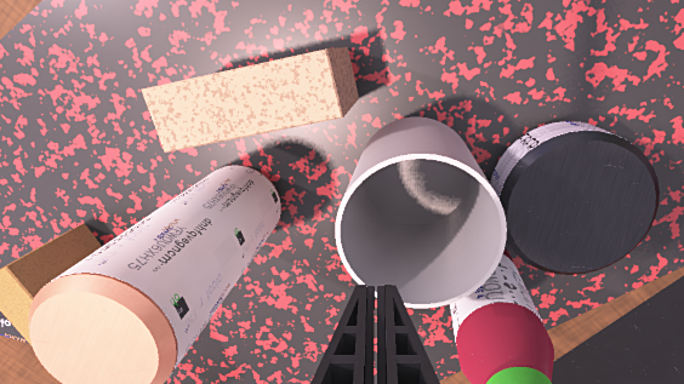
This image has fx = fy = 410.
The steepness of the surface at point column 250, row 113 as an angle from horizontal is 0 deg.
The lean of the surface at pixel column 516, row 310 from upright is 0 deg.
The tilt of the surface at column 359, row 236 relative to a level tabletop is 90 deg.
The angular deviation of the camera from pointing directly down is 22 deg.
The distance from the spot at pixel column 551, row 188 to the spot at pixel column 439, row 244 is 6.7 cm.
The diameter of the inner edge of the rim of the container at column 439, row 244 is 6.8 cm.
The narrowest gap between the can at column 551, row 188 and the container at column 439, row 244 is 1.0 cm.
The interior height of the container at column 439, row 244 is 8.2 cm.
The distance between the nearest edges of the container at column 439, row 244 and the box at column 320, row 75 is 2.2 cm.
